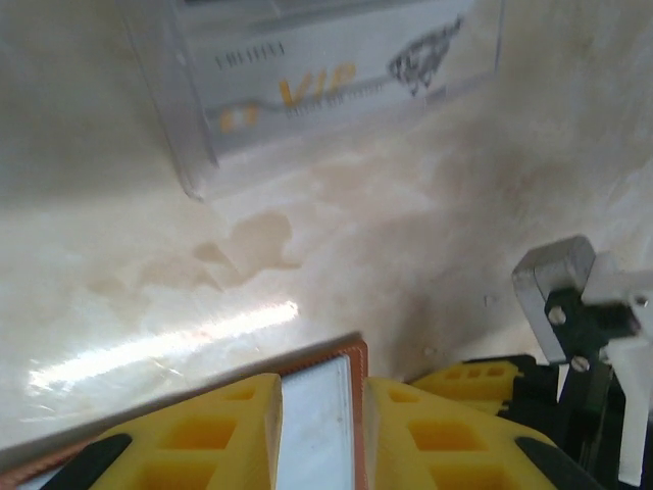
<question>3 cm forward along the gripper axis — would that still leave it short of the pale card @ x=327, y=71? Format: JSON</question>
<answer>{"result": true}</answer>
